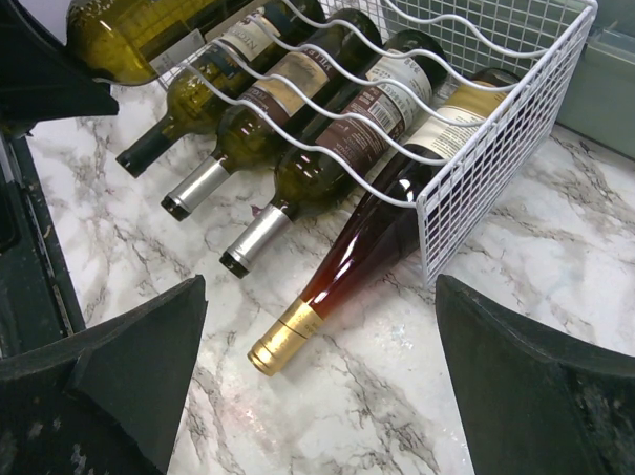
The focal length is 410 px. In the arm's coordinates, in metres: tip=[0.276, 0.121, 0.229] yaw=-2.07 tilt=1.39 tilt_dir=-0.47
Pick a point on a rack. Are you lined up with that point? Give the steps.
Rack: at (500, 136)
Spot straight below the gripper: (375, 386)
Offset right in the picture ~ 0.107 m
Offset up in the picture ~ 0.140 m
Picture right, in the arm's axes = (cos(yaw), sin(yaw)) = (cos(-2.07), sin(-2.07)) = (-0.479, -0.878)
Picture up, in the arm's axes = (-sin(yaw), cos(yaw)) = (0.878, -0.479)
Move = offset right * picture right + offset up * picture up = 0.107 * (-0.479, -0.878) + 0.140 * (0.878, -0.479) = (0.072, -0.161) m
New position = tip + move = (0.276, 0.121) + (0.072, -0.161) = (0.348, -0.040) m
Length of the move = sqrt(0.072**2 + (-0.161)**2) = 0.176 m
Lined up (within 0.02 m)? 0.176 >= 0.02, so no
